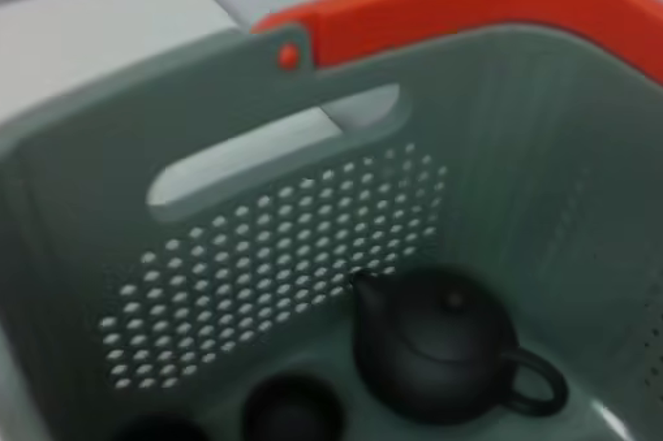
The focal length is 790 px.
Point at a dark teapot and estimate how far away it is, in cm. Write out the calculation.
Location: (438, 353)
Edges: (455, 270), (464, 421)
Apparent span = √((464 - 455)² + (421 - 270)²) = 151 px
True span ≈ 7.1 cm
Depth = focal length × true span / apparent span = 790 × 7.1 / 151 = 37.1 cm
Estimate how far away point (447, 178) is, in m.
0.37
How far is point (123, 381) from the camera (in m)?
0.32
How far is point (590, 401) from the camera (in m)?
0.40
